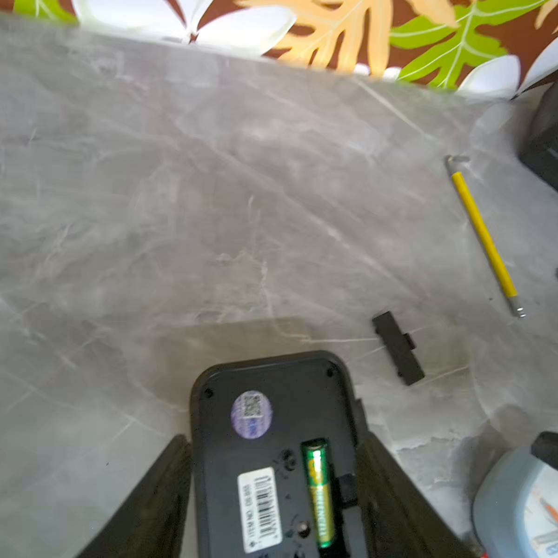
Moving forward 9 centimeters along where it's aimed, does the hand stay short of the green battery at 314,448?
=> no
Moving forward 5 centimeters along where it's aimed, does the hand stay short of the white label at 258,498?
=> no
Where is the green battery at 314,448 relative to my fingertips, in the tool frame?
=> Move the gripper 2.3 centimeters to the right, 7.3 centimeters down and 5.5 centimeters forward.
